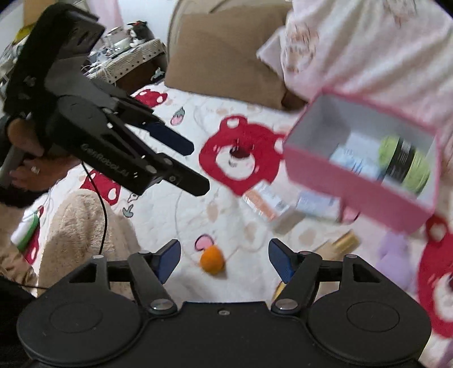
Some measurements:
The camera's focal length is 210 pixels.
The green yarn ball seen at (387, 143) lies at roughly 28.2 cm from the camera.
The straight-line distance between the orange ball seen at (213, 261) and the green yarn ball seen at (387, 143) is 36.3 cm.
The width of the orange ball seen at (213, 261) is 4.0 cm.
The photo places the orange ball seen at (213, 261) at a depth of 31.8 cm.
